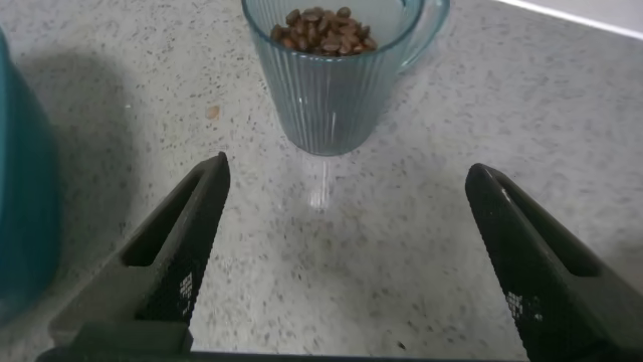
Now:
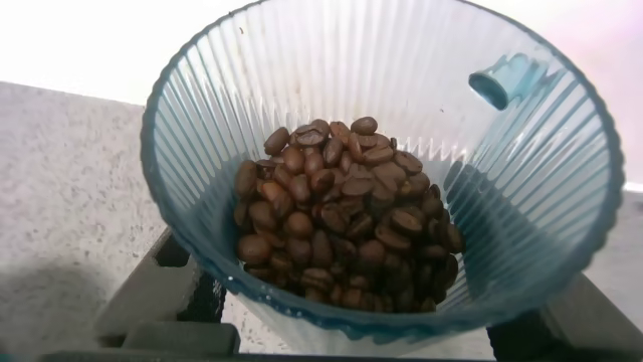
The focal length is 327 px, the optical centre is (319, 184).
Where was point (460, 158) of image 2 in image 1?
out of view
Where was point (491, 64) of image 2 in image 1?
out of view
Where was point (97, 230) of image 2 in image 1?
[112, 27]
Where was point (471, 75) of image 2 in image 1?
out of view
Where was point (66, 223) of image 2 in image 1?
[81, 17]
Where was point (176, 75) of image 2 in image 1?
out of view
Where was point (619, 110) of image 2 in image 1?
out of view
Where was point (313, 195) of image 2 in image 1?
moved
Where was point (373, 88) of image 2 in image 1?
out of view
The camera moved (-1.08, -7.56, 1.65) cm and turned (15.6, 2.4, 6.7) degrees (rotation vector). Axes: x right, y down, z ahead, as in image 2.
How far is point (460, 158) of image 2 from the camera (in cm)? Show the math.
Match in image 1: out of view, so can't triangulate
Estimated depth ≈ 12.9 cm
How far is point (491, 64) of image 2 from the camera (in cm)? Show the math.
Match in image 1: out of view, so can't triangulate
Estimated depth ≈ 10.9 cm
